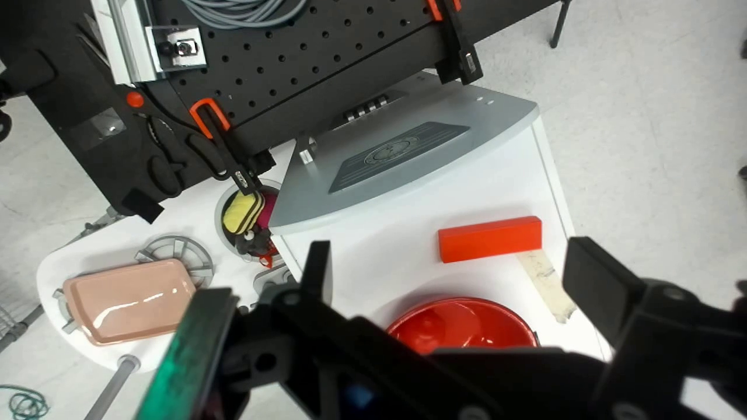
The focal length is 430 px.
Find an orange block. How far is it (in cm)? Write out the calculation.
Pixel: (504, 237)
Opposite edges: (439, 246), (541, 231)
Size in the image = √((541 - 439)² + (246 - 231)²) = 103 px
Actual size ≈ 9.3 cm
Distance = focal length × actual size / size in the image = 430 × 9.3 / 103 = 38.8 cm
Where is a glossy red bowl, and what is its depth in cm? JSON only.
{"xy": [452, 322], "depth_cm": 41.5}
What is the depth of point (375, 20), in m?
0.433
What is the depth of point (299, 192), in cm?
42.2
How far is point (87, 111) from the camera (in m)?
0.455
